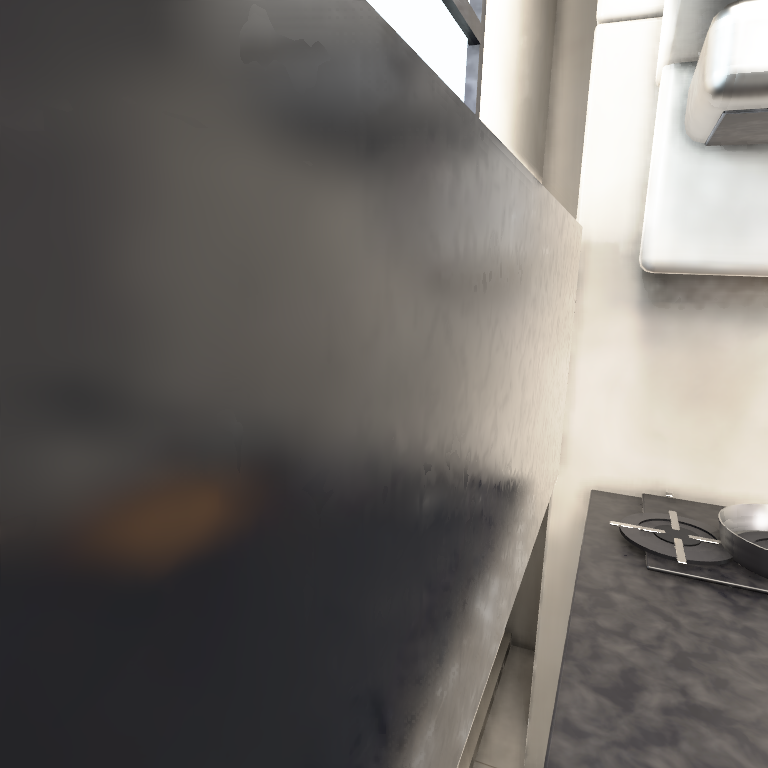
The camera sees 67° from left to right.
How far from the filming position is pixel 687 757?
2.211 feet

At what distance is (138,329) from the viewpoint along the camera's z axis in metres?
0.142

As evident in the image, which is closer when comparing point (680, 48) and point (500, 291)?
point (500, 291)

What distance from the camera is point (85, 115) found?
0.123 meters

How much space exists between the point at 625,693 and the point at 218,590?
77.8cm

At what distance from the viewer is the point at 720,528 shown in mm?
1159

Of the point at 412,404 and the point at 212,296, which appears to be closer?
the point at 212,296

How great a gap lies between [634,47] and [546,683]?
163.1 centimetres

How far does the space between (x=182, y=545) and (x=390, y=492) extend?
0.558 ft

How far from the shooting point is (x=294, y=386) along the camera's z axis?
0.704 feet

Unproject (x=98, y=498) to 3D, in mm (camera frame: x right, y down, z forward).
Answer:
(-67, 27, 137)

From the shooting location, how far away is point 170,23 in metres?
0.141

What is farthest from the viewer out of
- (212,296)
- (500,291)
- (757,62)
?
(757,62)

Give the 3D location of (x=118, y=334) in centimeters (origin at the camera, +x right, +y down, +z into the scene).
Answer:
(-6.2, -1.2, 13.7)

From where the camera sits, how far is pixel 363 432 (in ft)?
0.917

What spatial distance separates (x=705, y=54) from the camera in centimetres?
86.7

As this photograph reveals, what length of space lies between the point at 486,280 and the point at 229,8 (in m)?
0.353

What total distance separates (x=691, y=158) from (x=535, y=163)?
703 millimetres

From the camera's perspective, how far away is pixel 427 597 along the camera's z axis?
1.383 feet

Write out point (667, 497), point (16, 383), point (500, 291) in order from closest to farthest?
1. point (16, 383)
2. point (500, 291)
3. point (667, 497)

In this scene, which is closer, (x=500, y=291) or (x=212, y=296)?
(x=212, y=296)

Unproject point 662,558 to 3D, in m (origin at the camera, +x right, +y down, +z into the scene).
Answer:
(0.536, 0.336, 1.120)

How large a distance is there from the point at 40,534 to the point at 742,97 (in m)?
1.042
